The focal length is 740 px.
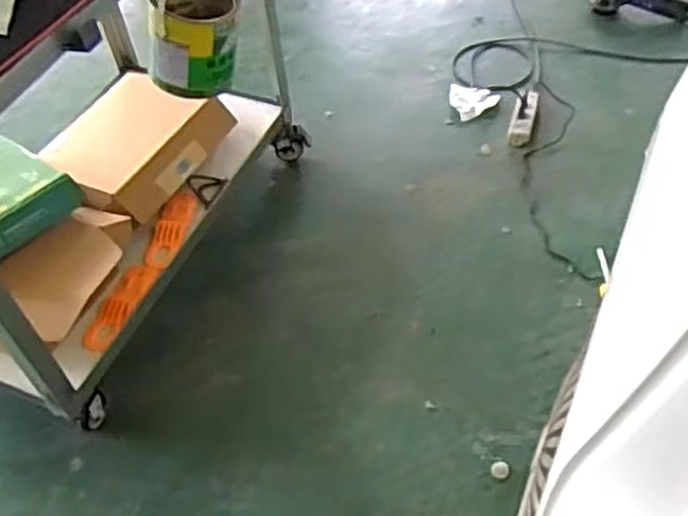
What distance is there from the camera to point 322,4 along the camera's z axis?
2.360m

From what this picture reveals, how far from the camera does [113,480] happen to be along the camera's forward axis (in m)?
1.384

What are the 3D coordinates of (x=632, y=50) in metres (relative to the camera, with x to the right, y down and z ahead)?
(0.844, -0.605, 2.226)

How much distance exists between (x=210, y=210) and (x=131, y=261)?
24.4 cm

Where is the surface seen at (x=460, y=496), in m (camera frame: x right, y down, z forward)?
(0.207, 0.426, 1.316)

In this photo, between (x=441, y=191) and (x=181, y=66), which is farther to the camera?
(x=441, y=191)

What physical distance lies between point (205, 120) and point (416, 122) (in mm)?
569

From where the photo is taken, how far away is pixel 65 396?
1318 millimetres

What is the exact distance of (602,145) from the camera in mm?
1943

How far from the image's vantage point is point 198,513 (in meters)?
1.317

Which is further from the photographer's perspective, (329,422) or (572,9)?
(572,9)

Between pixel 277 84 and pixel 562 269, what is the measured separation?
809 mm

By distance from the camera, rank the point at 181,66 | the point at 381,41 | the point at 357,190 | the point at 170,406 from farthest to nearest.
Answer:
the point at 381,41, the point at 357,190, the point at 170,406, the point at 181,66

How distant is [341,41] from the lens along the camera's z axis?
223.9 cm

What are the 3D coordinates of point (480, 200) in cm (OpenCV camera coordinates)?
(32.5, -13.6, 178.8)

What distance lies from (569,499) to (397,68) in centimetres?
171.7

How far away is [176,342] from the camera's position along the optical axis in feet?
5.101

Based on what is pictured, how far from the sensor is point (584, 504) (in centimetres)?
51.2

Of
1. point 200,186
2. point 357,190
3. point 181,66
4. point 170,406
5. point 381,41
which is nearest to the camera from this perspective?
point 181,66

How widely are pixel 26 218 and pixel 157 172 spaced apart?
0.298 m

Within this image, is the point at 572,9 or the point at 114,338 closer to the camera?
the point at 114,338

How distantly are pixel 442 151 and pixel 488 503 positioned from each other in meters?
0.923

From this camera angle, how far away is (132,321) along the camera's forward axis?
1.478 m
